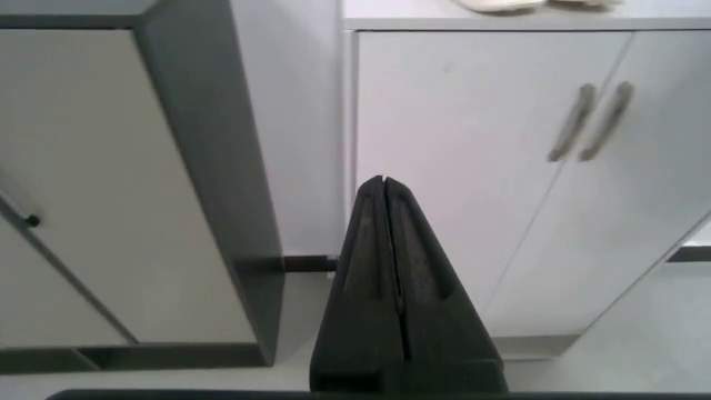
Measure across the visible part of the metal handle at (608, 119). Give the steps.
Real size ≈ 9.1 cm
Edge pixels: (586, 160), (630, 83)
Size in pixels = sqrt((630 - 586)^2 + (160 - 83)^2) = 89 px
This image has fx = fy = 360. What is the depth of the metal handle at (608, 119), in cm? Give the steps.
Depth = focal length * real size / size in pixels = 360 * 9.1 / 89 = 36.8 cm
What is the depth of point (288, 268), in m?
0.968
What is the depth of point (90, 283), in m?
0.561
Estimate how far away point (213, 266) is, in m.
0.541
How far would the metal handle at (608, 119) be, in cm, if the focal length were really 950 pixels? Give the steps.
Depth = focal length * real size / size in pixels = 950 * 9.1 / 89 = 97.1 cm
